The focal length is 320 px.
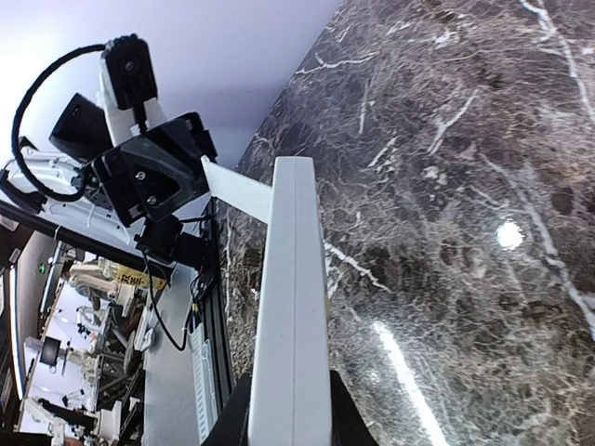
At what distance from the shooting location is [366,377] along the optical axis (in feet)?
0.70

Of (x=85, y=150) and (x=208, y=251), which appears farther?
(x=208, y=251)

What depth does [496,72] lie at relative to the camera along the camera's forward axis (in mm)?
198

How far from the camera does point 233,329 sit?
42.3 cm

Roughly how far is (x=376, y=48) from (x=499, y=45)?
0.657ft

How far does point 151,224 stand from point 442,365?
51.5 cm

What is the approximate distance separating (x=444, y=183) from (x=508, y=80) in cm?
10.0

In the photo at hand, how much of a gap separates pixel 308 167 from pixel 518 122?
0.16 meters

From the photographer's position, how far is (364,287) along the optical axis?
251 mm

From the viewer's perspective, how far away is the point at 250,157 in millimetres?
646

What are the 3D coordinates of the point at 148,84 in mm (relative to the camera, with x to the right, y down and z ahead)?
(-106, -105, 208)

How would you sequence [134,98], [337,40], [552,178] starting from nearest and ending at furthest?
1. [552,178]
2. [134,98]
3. [337,40]

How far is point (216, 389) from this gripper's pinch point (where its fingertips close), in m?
0.37

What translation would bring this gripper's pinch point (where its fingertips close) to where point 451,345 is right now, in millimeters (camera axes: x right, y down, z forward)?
(99, 22, 75)

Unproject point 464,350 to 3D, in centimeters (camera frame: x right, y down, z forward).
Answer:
(10.4, 7.5, 16.0)

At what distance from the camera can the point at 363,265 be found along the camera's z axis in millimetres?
263

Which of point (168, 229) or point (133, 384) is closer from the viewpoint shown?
point (168, 229)

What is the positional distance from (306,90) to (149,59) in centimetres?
37.3

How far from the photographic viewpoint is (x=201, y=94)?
642mm

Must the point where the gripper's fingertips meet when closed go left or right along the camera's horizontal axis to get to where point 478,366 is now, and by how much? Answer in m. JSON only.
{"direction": "right", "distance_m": 0.108}

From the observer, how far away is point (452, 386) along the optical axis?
0.16 metres

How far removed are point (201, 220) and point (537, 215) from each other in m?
0.66

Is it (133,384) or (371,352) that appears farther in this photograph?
(133,384)

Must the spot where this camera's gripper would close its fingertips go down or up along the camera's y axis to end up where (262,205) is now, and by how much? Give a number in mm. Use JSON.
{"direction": "up", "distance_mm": 61}

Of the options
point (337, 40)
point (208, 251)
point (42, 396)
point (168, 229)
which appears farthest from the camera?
point (42, 396)

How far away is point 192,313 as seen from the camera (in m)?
0.58

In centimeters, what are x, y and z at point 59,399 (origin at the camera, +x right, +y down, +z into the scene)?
(-245.3, 187.0, 243.6)
